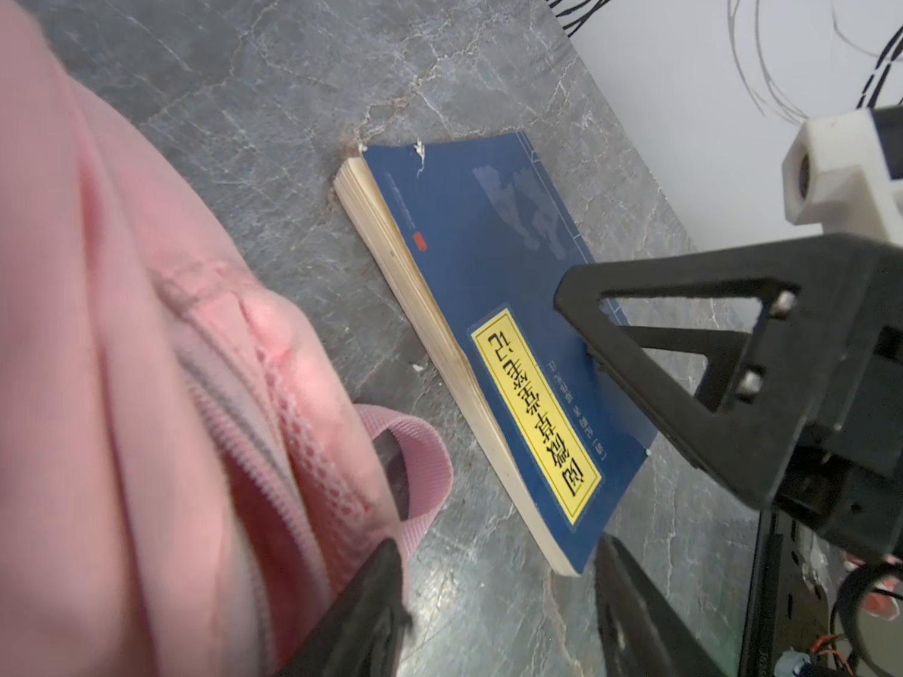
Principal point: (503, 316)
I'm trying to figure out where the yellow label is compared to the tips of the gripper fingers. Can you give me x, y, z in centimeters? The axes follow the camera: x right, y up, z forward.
3.2, -1.1, 8.6
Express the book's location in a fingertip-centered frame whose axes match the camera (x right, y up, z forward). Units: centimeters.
-2.0, 10.0, 8.7
